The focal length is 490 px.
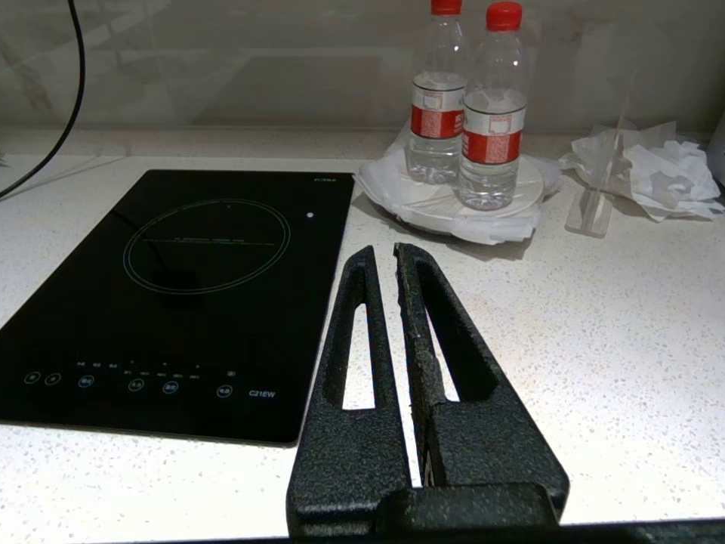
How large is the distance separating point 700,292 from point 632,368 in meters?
0.146

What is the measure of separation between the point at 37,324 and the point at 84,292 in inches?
2.10

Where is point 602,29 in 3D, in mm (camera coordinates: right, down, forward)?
(300, -303, 612)

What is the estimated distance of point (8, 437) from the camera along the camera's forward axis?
37.2 cm

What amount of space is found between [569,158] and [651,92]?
5.17 inches

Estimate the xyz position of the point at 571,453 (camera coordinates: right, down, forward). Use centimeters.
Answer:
(15.3, 13.4, 35.7)

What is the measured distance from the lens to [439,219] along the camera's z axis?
540 millimetres

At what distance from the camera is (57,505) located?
330 mm

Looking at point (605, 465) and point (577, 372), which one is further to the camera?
point (577, 372)

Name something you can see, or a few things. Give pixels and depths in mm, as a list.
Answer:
- white speckled counter (624, 340): 445 mm

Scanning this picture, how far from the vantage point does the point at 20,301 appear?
49.7 centimetres

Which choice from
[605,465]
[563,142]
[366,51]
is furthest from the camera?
[563,142]

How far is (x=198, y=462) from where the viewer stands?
0.354 metres

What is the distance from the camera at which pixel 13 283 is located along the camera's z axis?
1.703 ft

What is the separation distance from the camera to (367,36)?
0.637 metres

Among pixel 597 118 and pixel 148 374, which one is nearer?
pixel 148 374

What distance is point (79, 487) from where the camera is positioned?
0.340 m

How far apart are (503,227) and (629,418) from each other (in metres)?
0.213
